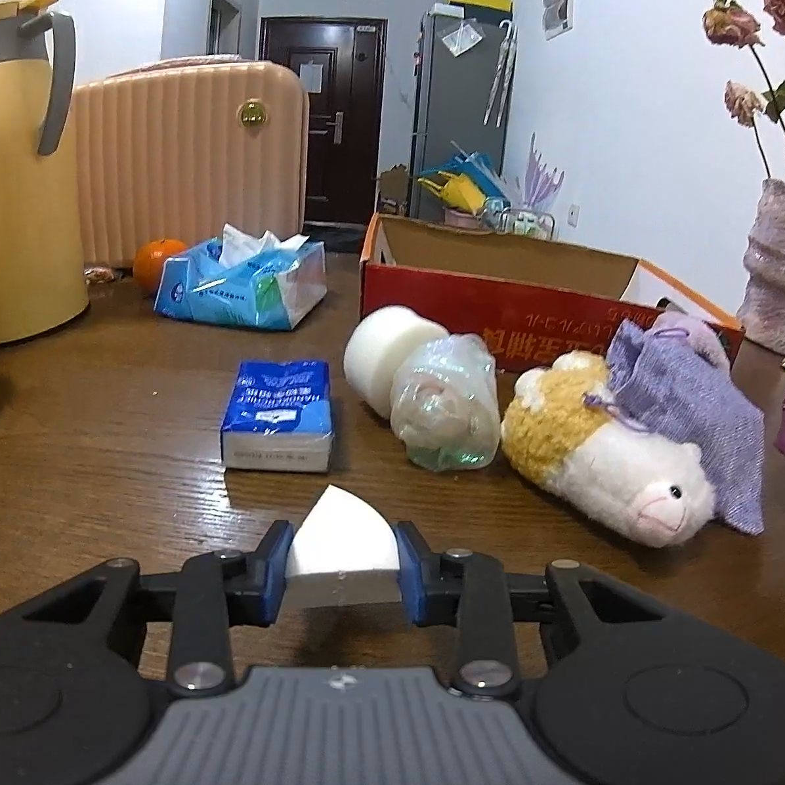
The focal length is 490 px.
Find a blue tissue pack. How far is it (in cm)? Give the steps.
Position in the image: (279, 414)
Endpoints: (223, 416), (331, 416)
Size in pixels = 331 - 223 = 108 px
Actual size ~ 5.3 cm
Distance from the camera = focal length * actual size / size in pixels = 490 * 5.3 / 108 = 24.0 cm
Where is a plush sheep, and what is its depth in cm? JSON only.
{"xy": [610, 460], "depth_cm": 19.5}
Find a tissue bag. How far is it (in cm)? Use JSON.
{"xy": [243, 283], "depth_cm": 38.0}
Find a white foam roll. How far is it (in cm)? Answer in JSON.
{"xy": [387, 355], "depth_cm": 25.4}
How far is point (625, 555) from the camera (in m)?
0.198
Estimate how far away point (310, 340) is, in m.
0.378
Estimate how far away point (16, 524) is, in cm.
19.1
